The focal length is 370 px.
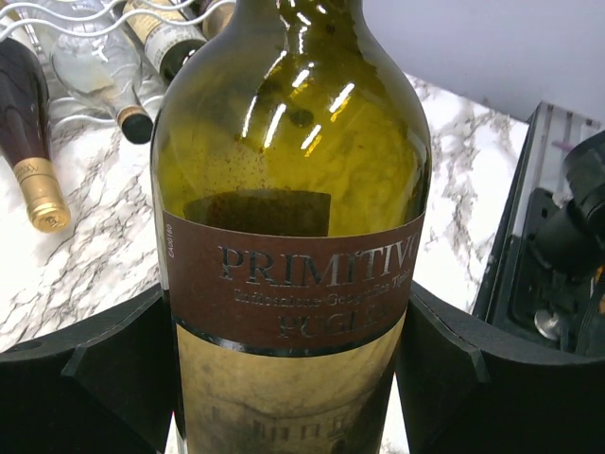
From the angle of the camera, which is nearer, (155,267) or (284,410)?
(284,410)

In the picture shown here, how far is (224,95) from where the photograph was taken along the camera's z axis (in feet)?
0.245

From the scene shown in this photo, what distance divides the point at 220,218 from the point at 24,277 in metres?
0.318

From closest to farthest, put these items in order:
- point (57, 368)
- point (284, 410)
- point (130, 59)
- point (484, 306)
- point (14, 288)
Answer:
point (57, 368), point (284, 410), point (14, 288), point (484, 306), point (130, 59)

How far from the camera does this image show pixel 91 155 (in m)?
0.393

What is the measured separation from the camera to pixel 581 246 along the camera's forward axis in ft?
1.088

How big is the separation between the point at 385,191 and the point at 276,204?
0.076 feet

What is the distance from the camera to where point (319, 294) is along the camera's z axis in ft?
0.250

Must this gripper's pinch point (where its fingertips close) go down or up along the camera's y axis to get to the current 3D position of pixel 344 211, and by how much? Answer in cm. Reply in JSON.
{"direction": "up", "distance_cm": 2.3}

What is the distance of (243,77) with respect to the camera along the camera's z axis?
0.075 metres

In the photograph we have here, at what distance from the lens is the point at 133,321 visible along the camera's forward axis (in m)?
0.093

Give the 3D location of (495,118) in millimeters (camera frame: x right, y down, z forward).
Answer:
(281, -167, 543)

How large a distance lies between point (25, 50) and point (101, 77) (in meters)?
0.077

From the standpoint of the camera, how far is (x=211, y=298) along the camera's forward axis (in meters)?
0.079

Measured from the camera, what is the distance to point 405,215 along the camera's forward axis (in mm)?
83

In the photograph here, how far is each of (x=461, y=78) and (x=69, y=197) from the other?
22.89 inches

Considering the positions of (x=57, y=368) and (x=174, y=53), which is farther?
(x=174, y=53)

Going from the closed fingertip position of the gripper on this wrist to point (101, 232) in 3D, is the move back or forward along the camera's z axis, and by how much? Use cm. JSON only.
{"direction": "forward", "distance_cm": 19.0}

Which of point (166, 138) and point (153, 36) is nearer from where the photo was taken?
point (166, 138)

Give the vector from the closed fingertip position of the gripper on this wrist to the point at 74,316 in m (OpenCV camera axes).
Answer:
(-0.178, 0.049, 0.143)

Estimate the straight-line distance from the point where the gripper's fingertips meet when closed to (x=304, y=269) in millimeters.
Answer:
77

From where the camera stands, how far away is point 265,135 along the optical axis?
0.072 metres

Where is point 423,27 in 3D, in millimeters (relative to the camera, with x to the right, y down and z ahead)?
(185, -318, 573)

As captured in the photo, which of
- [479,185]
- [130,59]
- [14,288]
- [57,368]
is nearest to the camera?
[57,368]

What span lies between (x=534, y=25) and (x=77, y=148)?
609mm

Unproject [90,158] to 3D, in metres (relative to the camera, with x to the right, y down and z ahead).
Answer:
(-0.229, -0.078, 0.390)

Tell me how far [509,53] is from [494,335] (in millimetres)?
604
